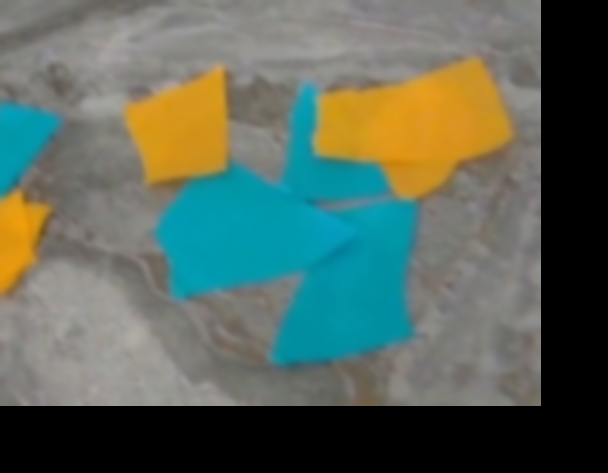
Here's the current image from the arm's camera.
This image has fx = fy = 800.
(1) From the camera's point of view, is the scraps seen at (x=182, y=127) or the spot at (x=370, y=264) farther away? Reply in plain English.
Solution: In terms of distance to the camera, between the spot at (x=370, y=264) and the scraps seen at (x=182, y=127) the larger belongs to the scraps seen at (x=182, y=127).
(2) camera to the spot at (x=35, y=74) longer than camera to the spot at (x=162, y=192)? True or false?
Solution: True.
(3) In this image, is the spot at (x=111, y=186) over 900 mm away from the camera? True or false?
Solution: False.
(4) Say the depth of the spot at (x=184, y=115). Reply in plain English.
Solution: The photo places the spot at (x=184, y=115) at a depth of 384 mm.
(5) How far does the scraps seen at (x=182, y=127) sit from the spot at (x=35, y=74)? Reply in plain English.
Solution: From the spot at (x=35, y=74) to the scraps seen at (x=182, y=127) it is 109 mm.
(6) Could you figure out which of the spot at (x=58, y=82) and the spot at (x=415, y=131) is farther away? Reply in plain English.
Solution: Out of the spot at (x=58, y=82) and the spot at (x=415, y=131), the one further from the camera is the spot at (x=58, y=82).
